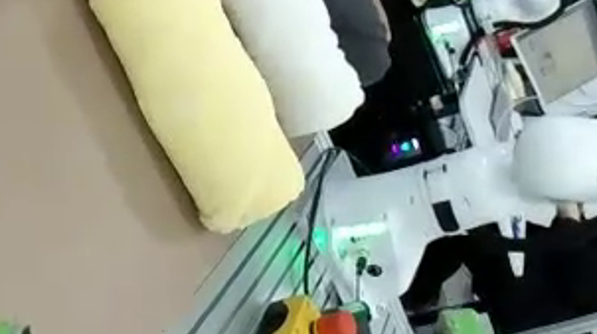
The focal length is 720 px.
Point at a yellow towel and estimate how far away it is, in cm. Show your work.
Location: (200, 93)
Opposite edges: (137, 99), (241, 47)
Size in pixels = √((241 − 137)² + (99 − 47)²) = 116 px
Physical size ≈ 7.6 cm
Depth = focal length × physical size / size in pixels = 720 × 7.6 / 116 = 47.2 cm
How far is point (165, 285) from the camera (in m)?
0.45
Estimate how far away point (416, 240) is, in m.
0.99
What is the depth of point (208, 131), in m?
0.46
